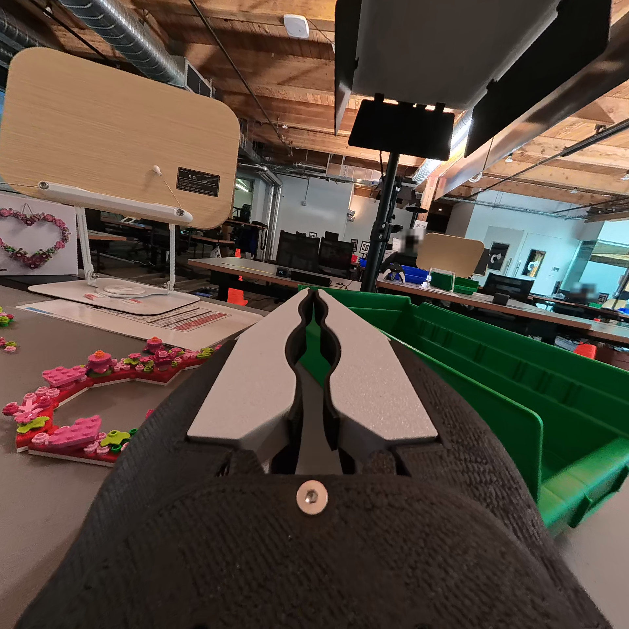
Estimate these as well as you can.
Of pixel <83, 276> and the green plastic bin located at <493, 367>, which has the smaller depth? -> the green plastic bin located at <493, 367>
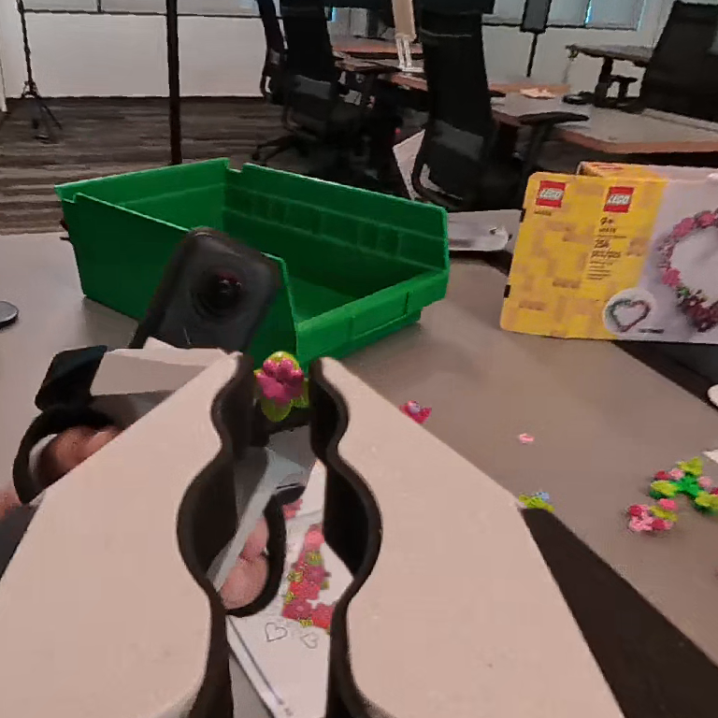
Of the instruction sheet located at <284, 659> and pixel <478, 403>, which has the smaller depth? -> the instruction sheet located at <284, 659>
